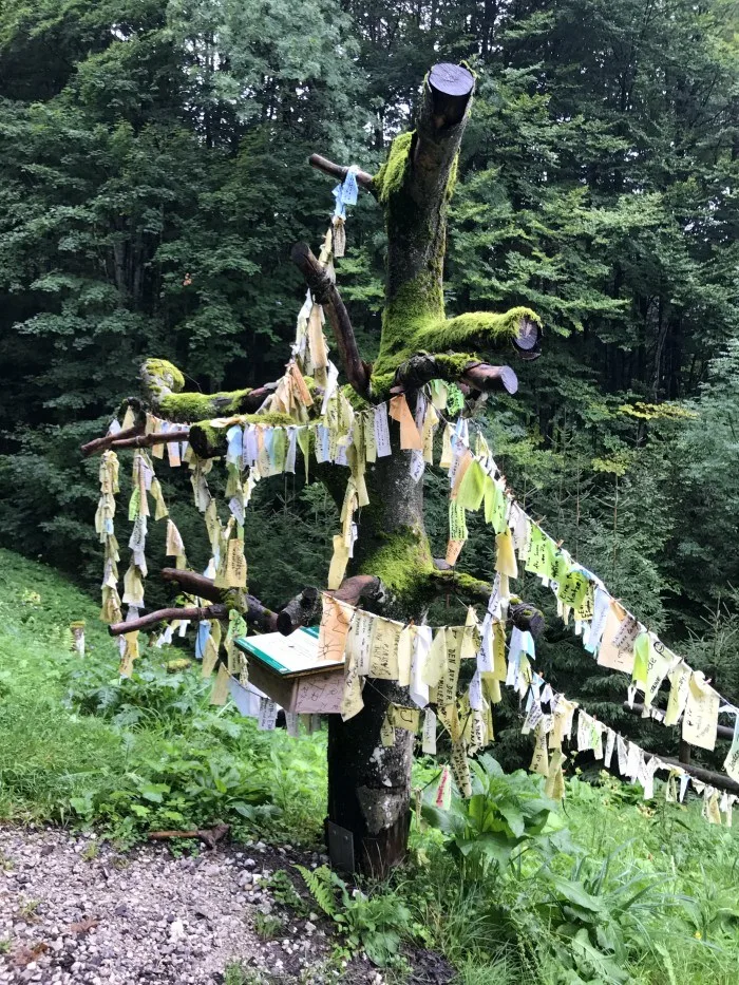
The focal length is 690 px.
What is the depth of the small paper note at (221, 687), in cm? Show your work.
Edges: (224, 663), (215, 705)
Actual span: about 16.3 cm
Span in pixels = sqrt((224 - 215)^2 + (705 - 663)^2) = 43 px
Distance = focal length * actual span / span in pixels = 690 * 16.3 / 43 = 261.6 cm
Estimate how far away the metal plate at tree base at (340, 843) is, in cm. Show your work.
Edges: (327, 820), (352, 874)
Actual span: about 23.3 cm
Span in pixels = sqrt((352 - 327)^2 + (874 - 820)^2) = 60 px
Distance = focal length * actual span / span in pixels = 690 * 23.3 / 60 = 267.9 cm
